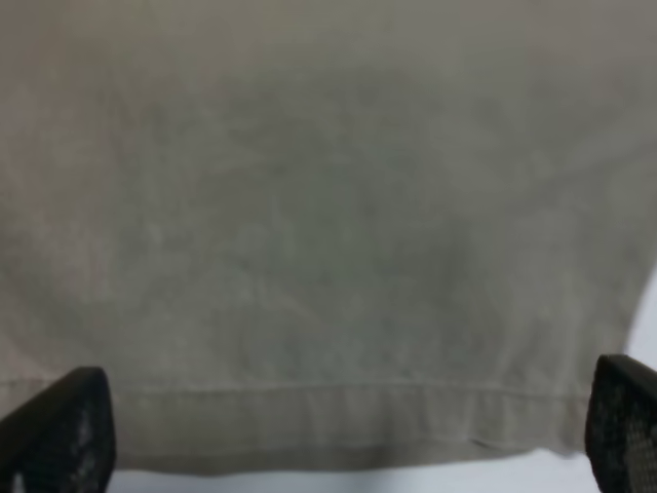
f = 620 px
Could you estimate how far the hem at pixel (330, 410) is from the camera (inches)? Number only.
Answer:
7.9
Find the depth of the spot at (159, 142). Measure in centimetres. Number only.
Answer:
16.5
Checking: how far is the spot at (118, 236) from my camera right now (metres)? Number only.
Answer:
0.167
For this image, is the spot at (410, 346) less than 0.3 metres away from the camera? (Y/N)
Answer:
Y
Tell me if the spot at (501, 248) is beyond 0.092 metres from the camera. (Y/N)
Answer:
Y
